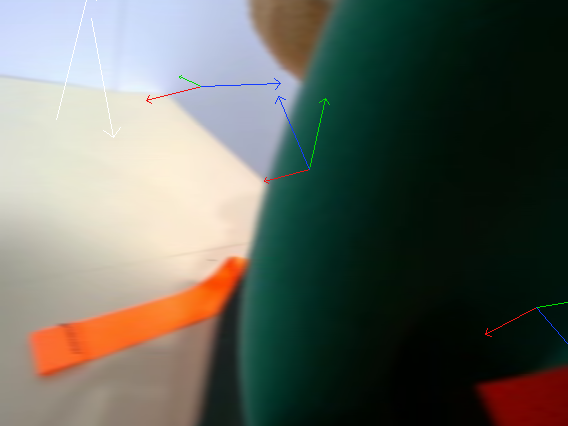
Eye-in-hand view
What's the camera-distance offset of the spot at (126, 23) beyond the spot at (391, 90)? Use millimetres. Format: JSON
{"answer_mm": 498}

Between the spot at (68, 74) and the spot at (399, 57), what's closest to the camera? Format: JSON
{"answer": "spot at (399, 57)"}

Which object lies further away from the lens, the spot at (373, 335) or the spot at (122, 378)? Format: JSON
{"answer": "spot at (122, 378)"}

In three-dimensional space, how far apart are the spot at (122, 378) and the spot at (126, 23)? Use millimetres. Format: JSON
{"answer_mm": 549}

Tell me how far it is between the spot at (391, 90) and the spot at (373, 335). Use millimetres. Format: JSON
{"answer_mm": 34}

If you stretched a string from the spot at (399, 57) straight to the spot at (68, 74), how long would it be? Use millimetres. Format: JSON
{"answer_mm": 601}

